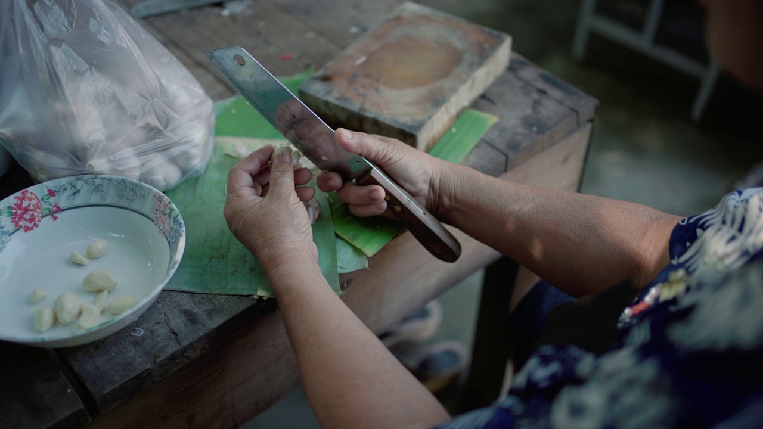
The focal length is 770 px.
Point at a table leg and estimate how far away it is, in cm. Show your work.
Location: (490, 336)
Endpoints: (477, 407), (503, 257)
Apparent size = √((503 - 477)² + (407 - 257)²) = 152 px
Real size ≈ 22.5 cm
Depth = focal length × real size / apparent size = 770 × 22.5 / 152 = 114.0 cm
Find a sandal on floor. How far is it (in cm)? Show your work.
Location: (416, 326)
Endpoints: (384, 344), (442, 311)
Apparent size = √((442 - 384)² + (344 - 311)²) = 67 px
Real size ≈ 11.6 cm
Depth = focal length × real size / apparent size = 770 × 11.6 / 67 = 133.3 cm
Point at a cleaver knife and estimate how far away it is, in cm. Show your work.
Location: (326, 145)
Endpoints: (207, 51), (458, 255)
Apparent size = √((458 - 207)² + (255 - 51)²) = 323 px
Real size ≈ 32.2 cm
Depth = focal length × real size / apparent size = 770 × 32.2 / 323 = 76.8 cm
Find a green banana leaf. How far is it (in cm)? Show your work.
Location: (218, 241)
Endpoints: (168, 195), (338, 292)
Apparent size = √((338 - 168)² + (292 - 195)²) = 196 px
Real size ≈ 19.5 cm
Depth = focal length × real size / apparent size = 770 × 19.5 / 196 = 76.6 cm
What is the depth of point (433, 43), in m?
0.964
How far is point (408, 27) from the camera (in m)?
0.997
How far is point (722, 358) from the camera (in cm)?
50.3
